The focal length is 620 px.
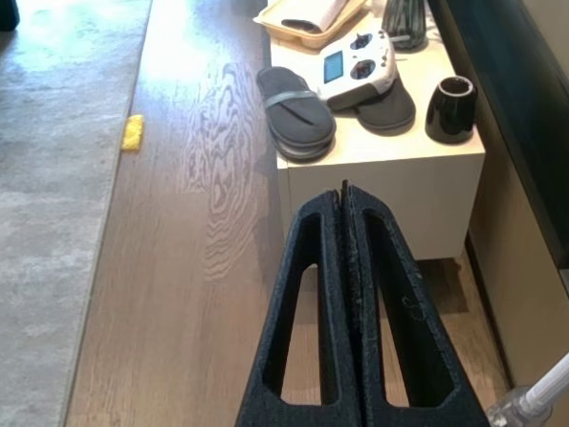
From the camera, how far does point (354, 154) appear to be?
1.135 m

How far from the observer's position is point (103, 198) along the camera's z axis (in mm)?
1662

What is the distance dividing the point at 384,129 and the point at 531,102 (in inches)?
10.34

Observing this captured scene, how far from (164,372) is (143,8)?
5.212 feet

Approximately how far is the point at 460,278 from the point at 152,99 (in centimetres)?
111.8

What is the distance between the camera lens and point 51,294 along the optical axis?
1448 mm

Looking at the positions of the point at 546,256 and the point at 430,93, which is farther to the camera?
the point at 430,93

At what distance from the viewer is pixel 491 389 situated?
1.238m

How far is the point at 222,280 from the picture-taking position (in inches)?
57.30

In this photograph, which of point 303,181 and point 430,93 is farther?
point 430,93

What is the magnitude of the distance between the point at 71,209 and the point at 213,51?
814 mm

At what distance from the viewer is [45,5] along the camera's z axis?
2418 millimetres

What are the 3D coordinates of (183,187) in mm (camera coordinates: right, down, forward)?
(-285, -70, 1681)

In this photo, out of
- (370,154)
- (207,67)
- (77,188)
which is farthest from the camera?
(207,67)

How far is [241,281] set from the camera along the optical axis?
1.448 metres

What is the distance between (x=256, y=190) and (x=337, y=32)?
0.475 meters

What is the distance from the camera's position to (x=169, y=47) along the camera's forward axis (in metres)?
2.175

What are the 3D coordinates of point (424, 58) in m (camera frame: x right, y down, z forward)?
(0.297, -0.334, 1.337)

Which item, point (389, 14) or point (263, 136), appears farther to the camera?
point (263, 136)

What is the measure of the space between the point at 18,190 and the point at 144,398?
78.0 cm

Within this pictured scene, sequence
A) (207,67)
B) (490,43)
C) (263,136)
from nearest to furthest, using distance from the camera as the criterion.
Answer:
(490,43) < (263,136) < (207,67)

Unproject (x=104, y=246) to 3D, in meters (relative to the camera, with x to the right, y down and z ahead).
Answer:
(-0.461, 0.085, 1.543)

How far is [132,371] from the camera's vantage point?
4.260 ft
